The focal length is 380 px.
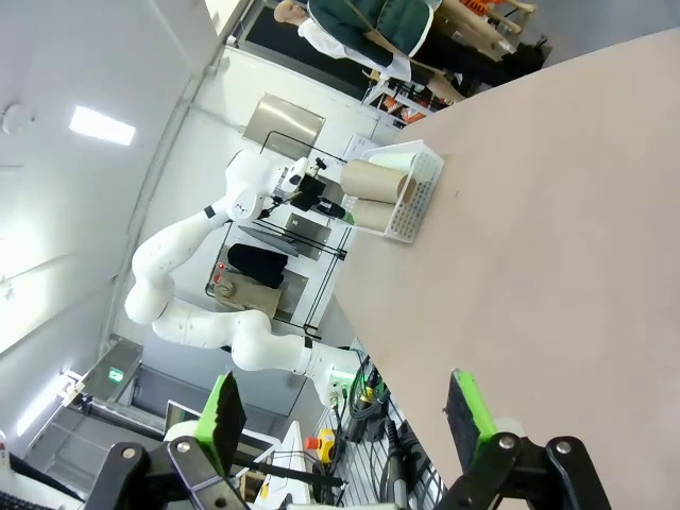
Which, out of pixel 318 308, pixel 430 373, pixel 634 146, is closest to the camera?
pixel 634 146

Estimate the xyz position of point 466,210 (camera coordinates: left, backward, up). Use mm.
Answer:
(-209, -614, 97)

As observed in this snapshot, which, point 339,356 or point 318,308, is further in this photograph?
point 318,308

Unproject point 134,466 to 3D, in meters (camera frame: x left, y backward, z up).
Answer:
(0.051, -0.077, -0.049)

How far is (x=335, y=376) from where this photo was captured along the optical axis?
1082 mm

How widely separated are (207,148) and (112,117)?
1.593 m

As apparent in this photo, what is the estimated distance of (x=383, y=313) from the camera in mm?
797

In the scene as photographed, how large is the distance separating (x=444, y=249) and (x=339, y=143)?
12.551ft

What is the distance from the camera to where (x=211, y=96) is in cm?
391.8

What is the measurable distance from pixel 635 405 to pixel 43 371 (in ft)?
13.024

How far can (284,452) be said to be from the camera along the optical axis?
1.286 metres

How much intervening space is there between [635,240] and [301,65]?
447.5 centimetres

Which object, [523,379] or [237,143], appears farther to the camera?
[237,143]

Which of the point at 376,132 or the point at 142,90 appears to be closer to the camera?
the point at 142,90

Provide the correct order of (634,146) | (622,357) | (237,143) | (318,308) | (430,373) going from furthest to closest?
(318,308) → (237,143) → (430,373) → (634,146) → (622,357)

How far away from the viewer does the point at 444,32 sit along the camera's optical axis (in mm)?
2070

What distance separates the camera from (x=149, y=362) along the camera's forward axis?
14.543 ft

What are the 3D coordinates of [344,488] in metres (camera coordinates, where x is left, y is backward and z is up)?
(-0.011, -0.919, -0.585)

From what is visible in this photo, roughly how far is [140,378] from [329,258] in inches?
115.57

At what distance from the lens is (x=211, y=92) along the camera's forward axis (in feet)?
12.833

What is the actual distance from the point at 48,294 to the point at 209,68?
295.4 centimetres

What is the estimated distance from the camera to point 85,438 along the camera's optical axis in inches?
120.98

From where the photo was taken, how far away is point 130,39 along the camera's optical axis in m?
2.097
